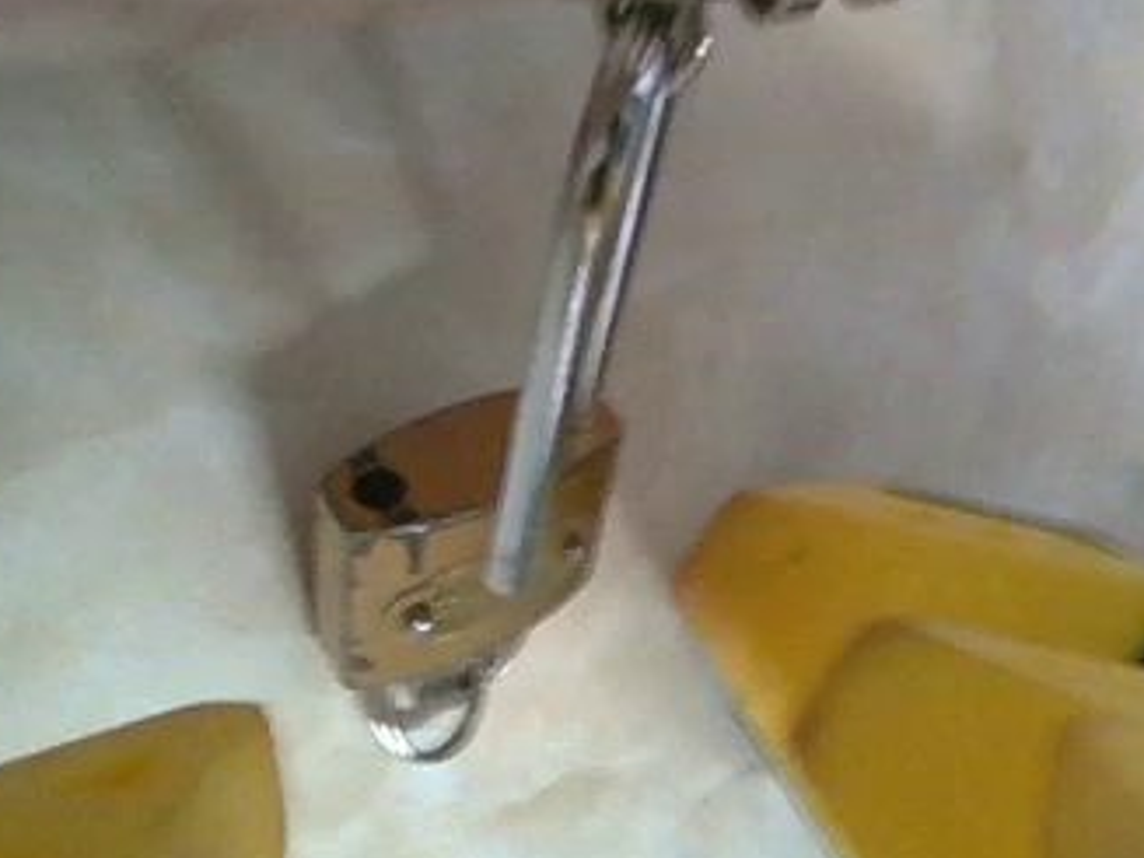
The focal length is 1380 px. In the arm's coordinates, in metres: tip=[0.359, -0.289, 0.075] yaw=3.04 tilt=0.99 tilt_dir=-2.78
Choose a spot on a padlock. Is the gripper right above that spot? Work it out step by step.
Padlock: pixel (449, 541)
Going straight down, the gripper lands at: (165, 616)
Offset right in the picture ≈ 0.016 m
Offset up in the picture ≈ 0.008 m
Picture right, in the arm's axes = (cos(yaw), sin(yaw)) = (cos(3.04), sin(3.04)) = (-0.995, 0.101)
Picture up, in the arm's axes = (-sin(yaw), cos(yaw)) = (-0.101, -0.995)
Move = offset right · picture right + offset up · picture up = 0.016 · (-0.995, 0.101) + 0.008 · (-0.101, -0.995) = (-0.017, -0.006) m
Goal = tip + move = (0.359, -0.289) + (-0.017, -0.006) = (0.342, -0.295) m
Length of the move = √((-0.017)² + (-0.006)²) = 0.018 m
Lined up (within 0.02 m)? 0.018 < 0.02, so yes
